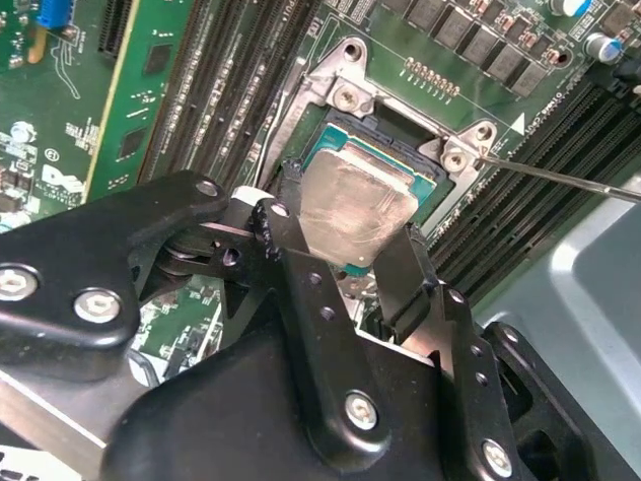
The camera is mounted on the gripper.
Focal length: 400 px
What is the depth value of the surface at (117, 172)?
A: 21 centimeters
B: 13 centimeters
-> B
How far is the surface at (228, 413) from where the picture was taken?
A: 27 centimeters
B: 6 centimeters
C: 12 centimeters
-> B
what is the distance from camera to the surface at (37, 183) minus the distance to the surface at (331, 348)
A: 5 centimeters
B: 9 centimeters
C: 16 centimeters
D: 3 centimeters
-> B
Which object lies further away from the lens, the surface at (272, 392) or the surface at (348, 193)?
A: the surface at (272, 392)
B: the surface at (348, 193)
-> B
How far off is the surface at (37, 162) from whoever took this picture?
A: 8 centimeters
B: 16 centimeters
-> B
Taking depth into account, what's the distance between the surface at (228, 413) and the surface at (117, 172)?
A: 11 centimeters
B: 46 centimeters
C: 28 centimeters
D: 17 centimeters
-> A
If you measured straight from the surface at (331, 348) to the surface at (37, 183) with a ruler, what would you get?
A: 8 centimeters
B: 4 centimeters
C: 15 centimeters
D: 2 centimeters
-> C
